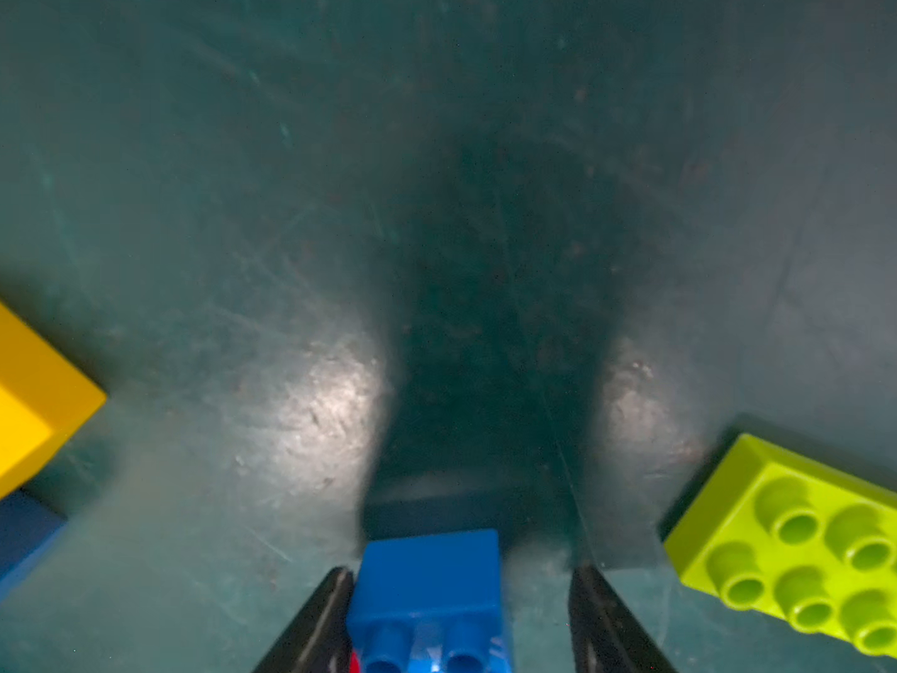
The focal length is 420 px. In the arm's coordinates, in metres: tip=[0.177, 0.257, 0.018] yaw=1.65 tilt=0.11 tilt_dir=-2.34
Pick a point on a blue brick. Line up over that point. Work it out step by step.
Blue brick: pixel (426, 578)
Going straight down, the gripper lands at: (449, 597)
Offset right in the image ~ -0.005 m
Offset up in the image ~ 0.011 m
Image right, in the arm's axes = (cos(yaw), sin(yaw)) = (cos(1.65), sin(1.65)) = (-0.079, 0.997)
Image up, in the arm's axes = (-sin(yaw), cos(yaw)) = (-0.997, -0.079)
Move = offset right * image right + offset up * image up = -0.005 * (-0.079, 0.997) + 0.011 * (-0.997, -0.079) = (-0.011, -0.006) m
New position = tip + move = (0.177, 0.257) + (-0.011, -0.006) = (0.166, 0.251) m
Distance to move = sqrt((-0.011)**2 + (-0.006)**2) = 0.013 m
Lined up before moving (within 0.02 m)? 0.013 < 0.02, so yes
